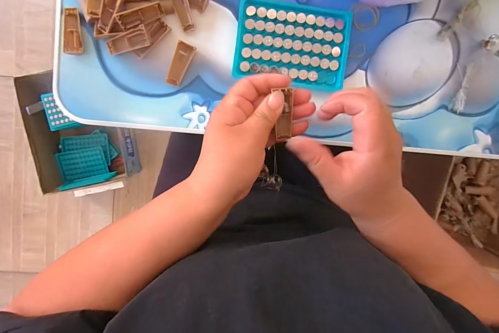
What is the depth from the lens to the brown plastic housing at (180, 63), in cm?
30.9
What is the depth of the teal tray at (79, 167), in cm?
78.4
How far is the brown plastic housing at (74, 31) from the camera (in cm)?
30.1
